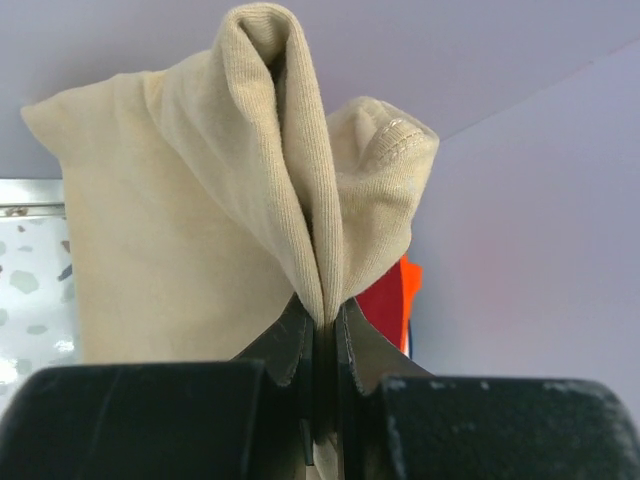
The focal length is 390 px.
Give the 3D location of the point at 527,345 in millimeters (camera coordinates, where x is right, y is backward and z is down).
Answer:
(187, -366, 93)

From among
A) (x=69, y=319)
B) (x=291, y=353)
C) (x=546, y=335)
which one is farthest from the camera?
(x=546, y=335)

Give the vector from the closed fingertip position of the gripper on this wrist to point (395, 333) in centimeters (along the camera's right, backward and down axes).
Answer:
(5.8, -18.4, 5.6)

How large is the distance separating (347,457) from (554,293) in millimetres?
341

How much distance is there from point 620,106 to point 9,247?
1.529ft

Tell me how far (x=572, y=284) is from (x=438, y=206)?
153 millimetres

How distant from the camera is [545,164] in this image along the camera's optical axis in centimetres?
34.3

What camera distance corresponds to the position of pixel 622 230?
301 mm

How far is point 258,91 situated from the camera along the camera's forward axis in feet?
0.34

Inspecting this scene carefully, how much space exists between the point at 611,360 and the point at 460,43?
273 mm

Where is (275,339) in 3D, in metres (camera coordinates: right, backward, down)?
(-0.012, -0.091, 0.022)

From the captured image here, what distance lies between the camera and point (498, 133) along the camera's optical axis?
1.246ft

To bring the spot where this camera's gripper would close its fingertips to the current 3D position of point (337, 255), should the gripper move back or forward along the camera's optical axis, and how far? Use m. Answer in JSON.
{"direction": "back", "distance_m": 0.042}

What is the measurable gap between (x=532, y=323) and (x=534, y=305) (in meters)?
0.02

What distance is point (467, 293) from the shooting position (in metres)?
0.41

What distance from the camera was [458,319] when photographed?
422mm

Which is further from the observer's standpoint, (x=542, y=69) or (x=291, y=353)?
(x=542, y=69)

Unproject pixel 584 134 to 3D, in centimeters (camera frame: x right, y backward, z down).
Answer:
(21.0, -31.8, -9.2)

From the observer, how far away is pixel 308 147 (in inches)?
4.14

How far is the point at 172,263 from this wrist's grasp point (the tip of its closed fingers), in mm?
81

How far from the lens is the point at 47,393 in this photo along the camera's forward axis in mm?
32

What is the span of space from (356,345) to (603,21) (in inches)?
12.58

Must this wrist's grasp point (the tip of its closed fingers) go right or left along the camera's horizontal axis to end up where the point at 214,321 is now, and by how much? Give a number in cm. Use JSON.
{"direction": "left", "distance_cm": 5.0}

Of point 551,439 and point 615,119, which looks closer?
point 551,439

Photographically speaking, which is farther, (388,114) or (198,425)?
(388,114)

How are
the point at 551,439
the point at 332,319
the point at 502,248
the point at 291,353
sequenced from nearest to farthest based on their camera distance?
the point at 551,439
the point at 291,353
the point at 332,319
the point at 502,248

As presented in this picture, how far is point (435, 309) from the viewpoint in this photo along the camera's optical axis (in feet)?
1.46
